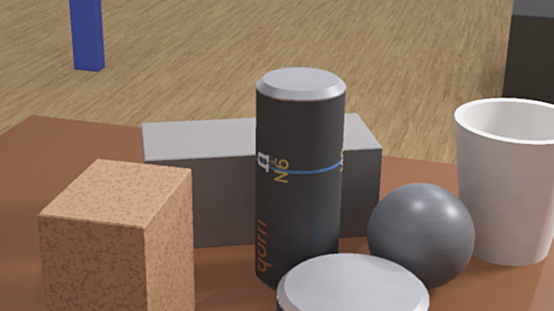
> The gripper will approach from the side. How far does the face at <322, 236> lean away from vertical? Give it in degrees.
0°
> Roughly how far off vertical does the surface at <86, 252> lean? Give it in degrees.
0°
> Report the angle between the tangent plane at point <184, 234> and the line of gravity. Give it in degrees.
0°
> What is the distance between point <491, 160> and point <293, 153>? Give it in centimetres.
13.3 centimeters
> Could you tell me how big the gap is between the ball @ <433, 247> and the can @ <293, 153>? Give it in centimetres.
1.8 centimeters
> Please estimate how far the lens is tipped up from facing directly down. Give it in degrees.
67°
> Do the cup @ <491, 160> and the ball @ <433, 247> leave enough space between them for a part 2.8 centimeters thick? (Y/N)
N
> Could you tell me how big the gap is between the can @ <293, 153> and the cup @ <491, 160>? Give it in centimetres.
8.4 centimeters
